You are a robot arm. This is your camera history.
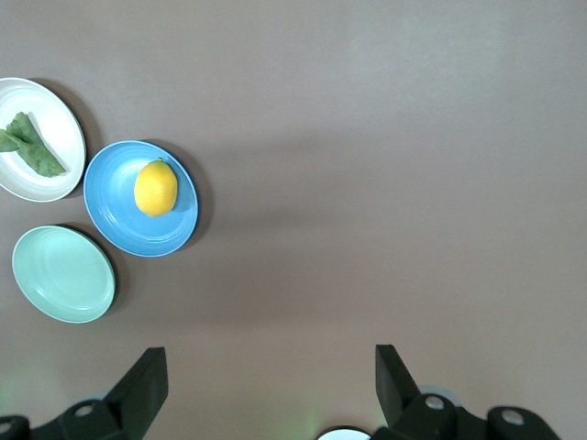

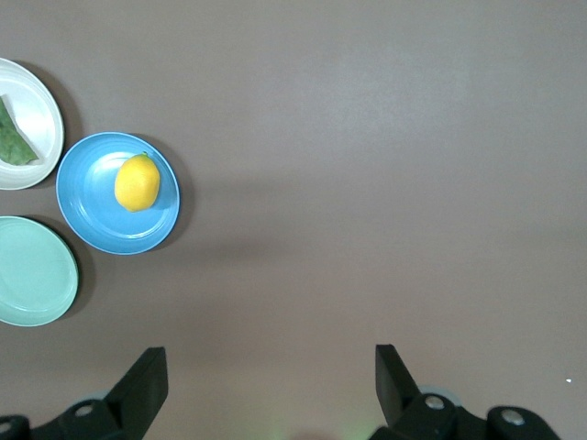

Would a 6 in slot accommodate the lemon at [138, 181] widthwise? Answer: Yes.
